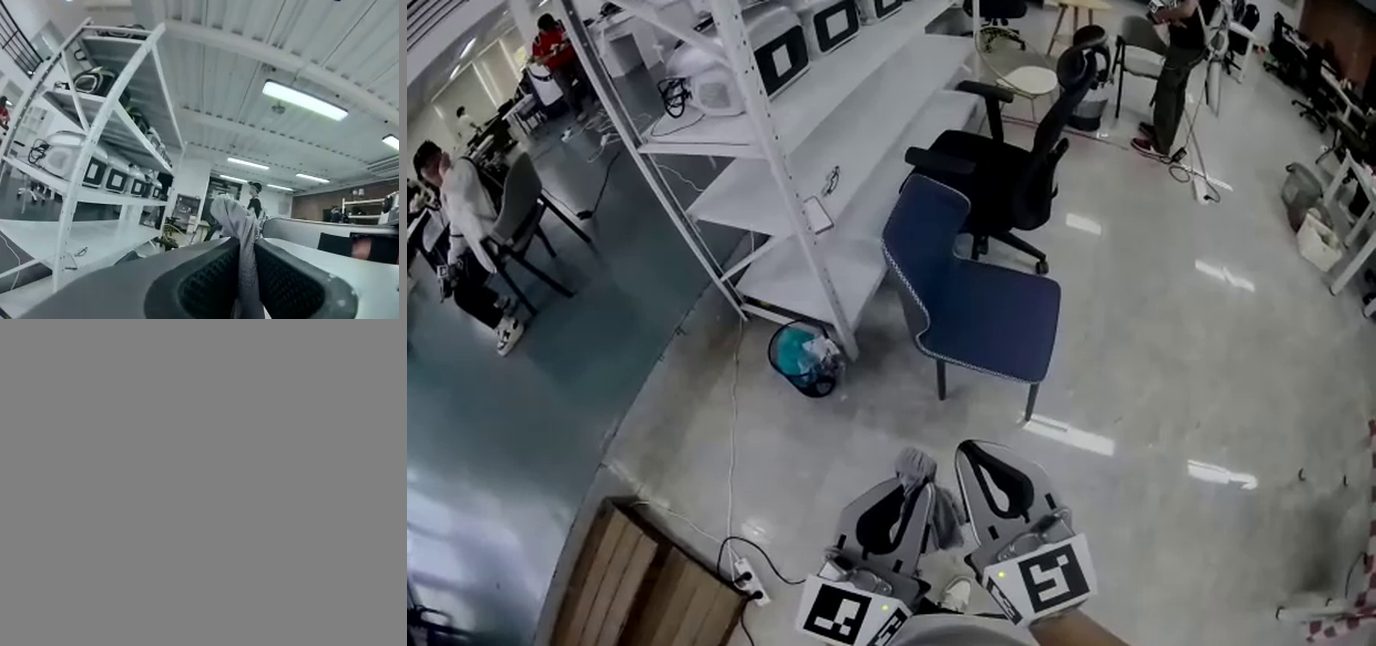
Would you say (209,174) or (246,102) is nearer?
(246,102)

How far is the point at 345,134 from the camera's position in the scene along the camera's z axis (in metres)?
2.420

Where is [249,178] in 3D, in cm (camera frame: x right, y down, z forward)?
(151.5, 60.4, 491.6)

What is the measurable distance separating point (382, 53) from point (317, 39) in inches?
30.60

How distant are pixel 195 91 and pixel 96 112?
7.247 feet

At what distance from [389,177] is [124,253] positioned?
18.511 ft

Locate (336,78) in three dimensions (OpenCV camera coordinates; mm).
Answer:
(1590, -1013, 1447)

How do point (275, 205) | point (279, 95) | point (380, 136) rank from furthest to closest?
point (275, 205) → point (380, 136) → point (279, 95)

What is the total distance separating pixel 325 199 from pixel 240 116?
12.820ft

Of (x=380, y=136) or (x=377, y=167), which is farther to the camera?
(x=377, y=167)

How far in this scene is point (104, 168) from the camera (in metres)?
1.053

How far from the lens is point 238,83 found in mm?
2353

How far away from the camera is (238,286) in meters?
0.093

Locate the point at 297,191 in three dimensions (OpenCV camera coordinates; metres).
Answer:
(3.171, 1.119, 4.809)

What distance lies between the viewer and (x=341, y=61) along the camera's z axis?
50.26 inches

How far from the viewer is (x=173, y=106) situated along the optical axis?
3450mm

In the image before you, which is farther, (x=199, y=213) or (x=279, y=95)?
(x=199, y=213)

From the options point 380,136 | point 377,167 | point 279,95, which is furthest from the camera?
point 377,167

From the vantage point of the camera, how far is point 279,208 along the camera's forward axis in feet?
15.732

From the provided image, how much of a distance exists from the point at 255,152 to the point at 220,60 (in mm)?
3039

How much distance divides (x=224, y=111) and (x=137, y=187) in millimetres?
2283

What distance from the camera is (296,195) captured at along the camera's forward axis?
489.6 cm

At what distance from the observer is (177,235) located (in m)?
4.399
